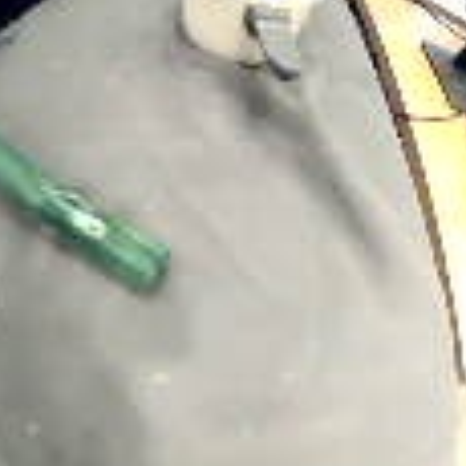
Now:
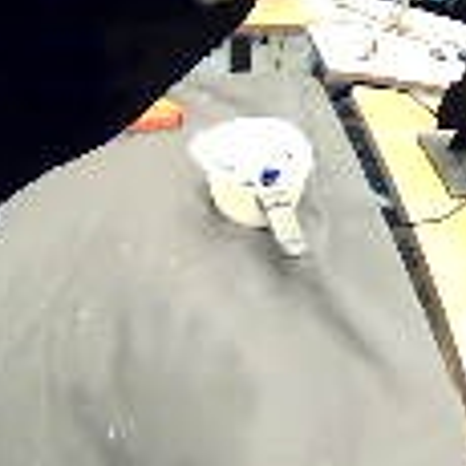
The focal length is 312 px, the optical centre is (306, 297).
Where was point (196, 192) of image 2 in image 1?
[164, 14]
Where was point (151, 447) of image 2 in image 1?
[40, 327]
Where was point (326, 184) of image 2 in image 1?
[326, 42]
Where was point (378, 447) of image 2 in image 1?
[358, 355]
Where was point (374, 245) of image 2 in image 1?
[372, 115]
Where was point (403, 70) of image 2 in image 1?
out of view
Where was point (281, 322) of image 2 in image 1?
[248, 172]
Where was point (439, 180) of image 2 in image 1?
[439, 86]
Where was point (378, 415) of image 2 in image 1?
[361, 313]
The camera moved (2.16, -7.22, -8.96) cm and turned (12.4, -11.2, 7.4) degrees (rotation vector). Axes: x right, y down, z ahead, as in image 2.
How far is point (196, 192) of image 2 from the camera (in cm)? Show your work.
Same point in image 1: (164, 14)
Lens distortion: too large to triangulate
Depth by eye: about 41.0 cm
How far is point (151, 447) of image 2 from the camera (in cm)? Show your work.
Same point in image 1: (40, 327)
Lens distortion: too large to triangulate
Depth by eye: about 27.0 cm
